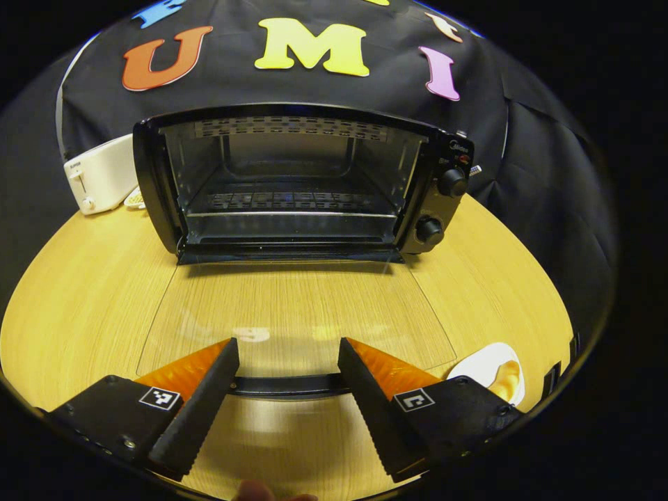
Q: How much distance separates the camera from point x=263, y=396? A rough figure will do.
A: ~13 centimeters
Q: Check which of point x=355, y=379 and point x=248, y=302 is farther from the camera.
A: Point x=248, y=302
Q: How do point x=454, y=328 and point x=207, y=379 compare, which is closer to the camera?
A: Point x=207, y=379
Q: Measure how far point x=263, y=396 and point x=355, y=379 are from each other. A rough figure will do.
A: ~8 centimeters
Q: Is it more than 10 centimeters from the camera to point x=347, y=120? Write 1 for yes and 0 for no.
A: 1
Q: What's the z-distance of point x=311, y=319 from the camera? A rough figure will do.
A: ~20 centimeters
